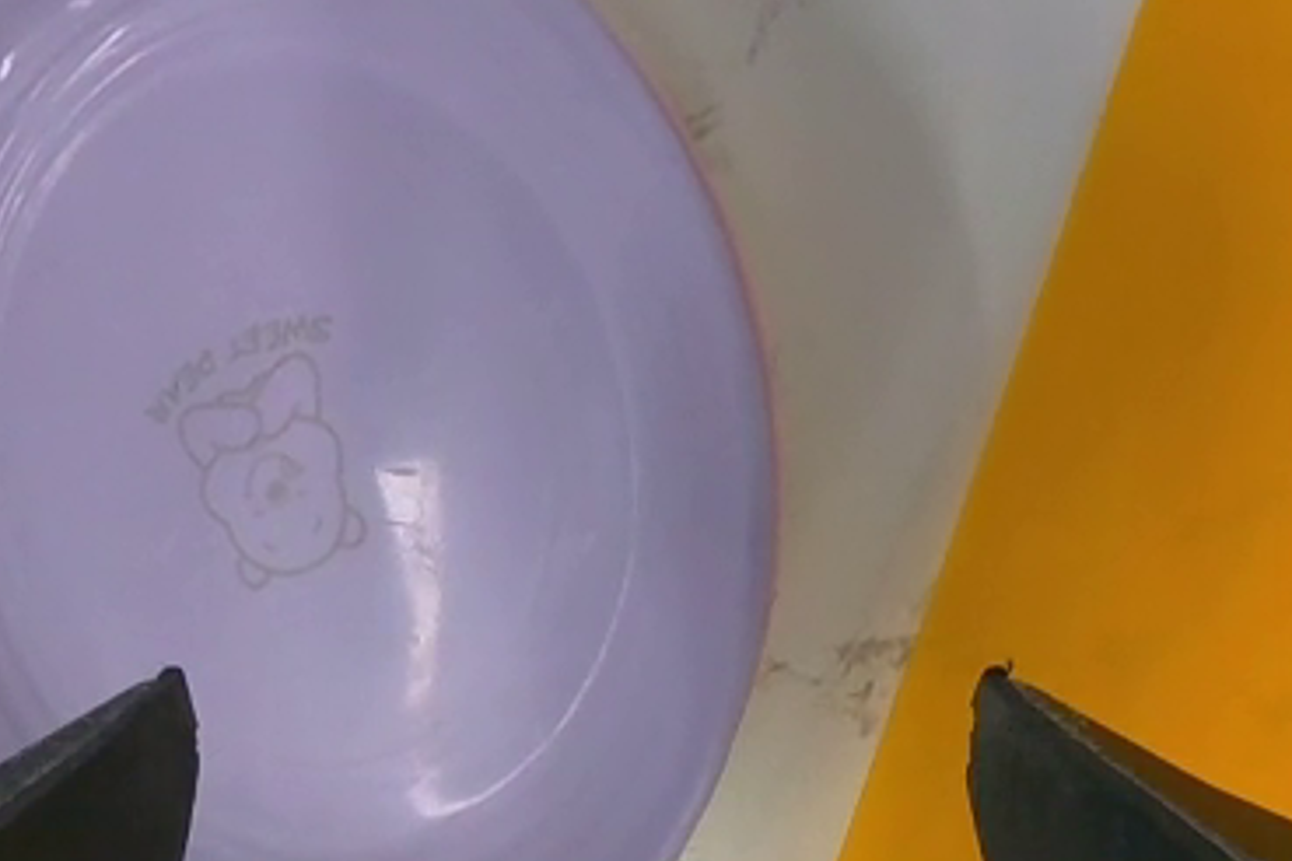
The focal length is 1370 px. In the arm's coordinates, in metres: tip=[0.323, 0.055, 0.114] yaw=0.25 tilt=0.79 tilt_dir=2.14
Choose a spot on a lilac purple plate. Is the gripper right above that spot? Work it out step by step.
Lilac purple plate: pixel (271, 320)
Going straight down, the gripper lands at: (719, 602)
Error right in the picture: about -0.093 m
Error up in the picture: about 0.045 m
Picture right, in the arm's axes = (cos(yaw), sin(yaw)) = (cos(0.25), sin(0.25)) = (0.969, 0.247)
Picture up, in the arm's axes = (-sin(yaw), cos(yaw)) = (-0.247, 0.969)
Move = error right * picture right + error up * picture up = -0.093 * (0.969, 0.247) + 0.045 * (-0.247, 0.969) = (-0.101, 0.021) m
Goal = tip + move = (0.323, 0.055) + (-0.101, 0.021) = (0.222, 0.076) m
Distance to move = sqrt((-0.101)^2 + 0.021^2) = 0.103 m
Lined up (within 0.02 m)? 0.103 >= 0.02, so no
